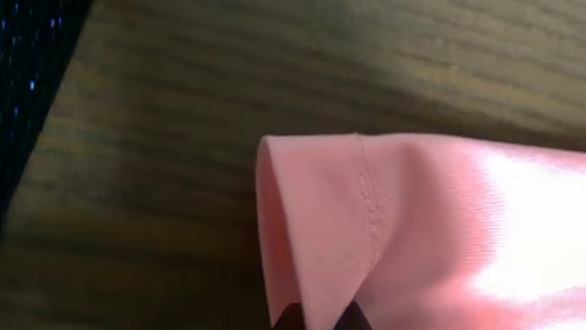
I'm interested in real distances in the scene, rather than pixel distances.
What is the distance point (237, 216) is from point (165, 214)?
1.5cm

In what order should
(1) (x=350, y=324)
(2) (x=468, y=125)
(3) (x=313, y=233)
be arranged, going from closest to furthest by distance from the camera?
(1) (x=350, y=324) < (3) (x=313, y=233) < (2) (x=468, y=125)

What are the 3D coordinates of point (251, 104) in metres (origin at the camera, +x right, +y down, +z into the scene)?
(-0.009, -0.013, 0.115)

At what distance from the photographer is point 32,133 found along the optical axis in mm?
101

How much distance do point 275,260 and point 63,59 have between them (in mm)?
59

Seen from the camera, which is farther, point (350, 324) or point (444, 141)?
point (444, 141)

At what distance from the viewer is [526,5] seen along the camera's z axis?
0.140m

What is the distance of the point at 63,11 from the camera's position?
104 mm

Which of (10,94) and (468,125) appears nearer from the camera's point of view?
(10,94)

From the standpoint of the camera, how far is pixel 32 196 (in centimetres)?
10.0

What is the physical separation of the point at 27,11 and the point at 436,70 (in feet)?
0.303

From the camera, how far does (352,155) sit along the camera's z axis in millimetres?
113

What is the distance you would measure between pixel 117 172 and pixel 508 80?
0.327ft

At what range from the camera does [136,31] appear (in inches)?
4.33

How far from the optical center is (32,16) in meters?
0.101

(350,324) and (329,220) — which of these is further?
(329,220)

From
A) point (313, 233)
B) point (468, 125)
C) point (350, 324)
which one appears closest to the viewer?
point (350, 324)

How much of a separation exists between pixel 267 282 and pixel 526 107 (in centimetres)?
8.2

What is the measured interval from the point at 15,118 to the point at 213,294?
51mm

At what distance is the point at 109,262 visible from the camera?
10.2 centimetres

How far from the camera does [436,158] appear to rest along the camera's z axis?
4.49 inches

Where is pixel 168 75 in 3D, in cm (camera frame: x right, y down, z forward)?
(-2.6, -1.9, 11.0)

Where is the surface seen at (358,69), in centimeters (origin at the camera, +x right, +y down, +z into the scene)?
(1.6, -2.3, 12.3)
